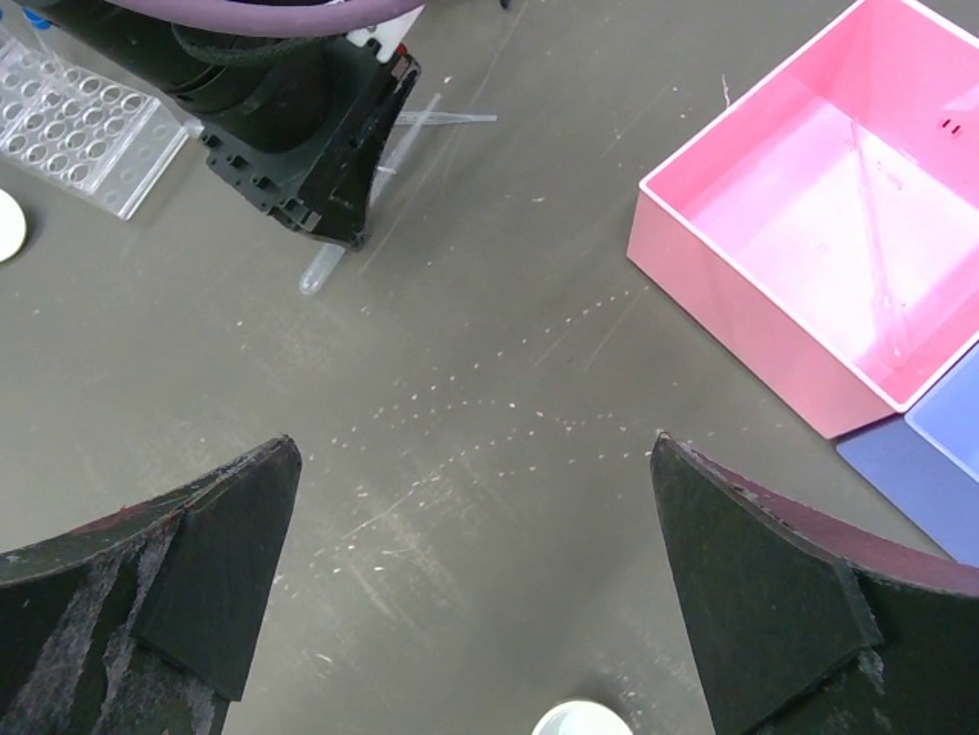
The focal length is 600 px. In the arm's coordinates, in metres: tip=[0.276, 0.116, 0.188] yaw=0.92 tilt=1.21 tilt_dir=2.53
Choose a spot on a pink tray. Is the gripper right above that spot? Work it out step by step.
Pink tray: at (811, 225)
Spot straight below the gripper: (510, 520)
Error right in the picture ≈ 0.175 m
Error up in the picture ≈ 0.161 m
Picture right, in the arm's axes = (cos(yaw), sin(yaw)) = (cos(0.92), sin(0.92)) = (0.606, 0.796)
Picture up, in the arm's axes = (-sin(yaw), cos(yaw)) = (-0.796, 0.606)
Move = error right · picture right + error up · picture up = 0.175 · (0.606, 0.796) + 0.161 · (-0.796, 0.606) = (-0.022, 0.237) m
Goal = tip + move = (0.276, 0.116) + (-0.022, 0.237) = (0.254, 0.353) m
Length of the move = √((-0.022)² + 0.237²) = 0.238 m
Lined up (within 0.02 m)? 0.238 ≥ 0.02, so no
